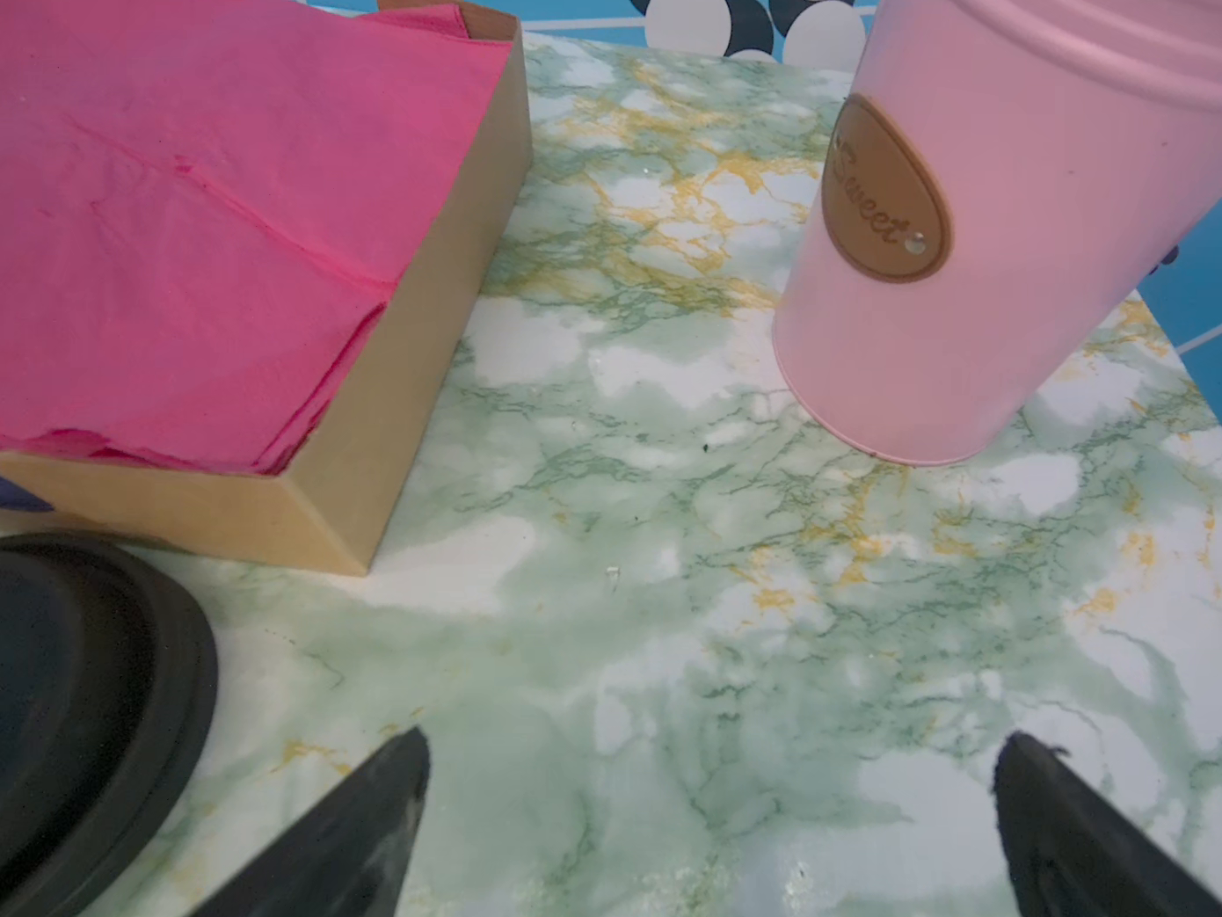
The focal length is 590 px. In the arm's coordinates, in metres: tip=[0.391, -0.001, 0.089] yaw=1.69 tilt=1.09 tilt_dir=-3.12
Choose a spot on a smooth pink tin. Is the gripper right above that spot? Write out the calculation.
Smooth pink tin: at (1005, 236)
Going straight down, the gripper lands at: (647, 813)
Gap right in the picture: about 0.080 m
Gap up in the picture: about 0.119 m
Picture right, in the arm's axes = (cos(yaw), sin(yaw)) = (cos(1.69), sin(1.69)) = (-0.119, 0.993)
Picture up, in the arm's axes = (-sin(yaw), cos(yaw)) = (-0.993, -0.119)
Move = gap right * picture right + gap up * picture up = 0.080 * (-0.119, 0.993) + 0.119 * (-0.993, -0.119) = (-0.128, 0.065) m
Goal = tip + move = (0.391, -0.001) + (-0.128, 0.065) = (0.263, 0.064) m
Length of the move = sqrt((-0.128)^2 + 0.065^2) = 0.144 m
Lined up (within 0.02 m)? 0.144 >= 0.02, so no
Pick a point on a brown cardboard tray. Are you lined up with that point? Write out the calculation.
Brown cardboard tray: at (328, 503)
Going straight down, the gripper lands at: (647, 813)
Gap right in the picture: about -0.088 m
Gap up in the picture: about 0.059 m
Picture right, in the arm's axes = (cos(yaw), sin(yaw)) = (cos(1.69), sin(1.69)) = (-0.119, 0.993)
Picture up, in the arm's axes = (-sin(yaw), cos(yaw)) = (-0.993, -0.119)
Move = gap right * picture right + gap up * picture up = -0.088 * (-0.119, 0.993) + 0.059 * (-0.993, -0.119) = (-0.048, -0.094) m
Goal = tip + move = (0.391, -0.001) + (-0.048, -0.094) = (0.343, -0.095) m
Length of the move = sqrt((-0.048)^2 + (-0.094)^2) = 0.106 m
Lined up (within 0.02 m)? 0.106 >= 0.02, so no
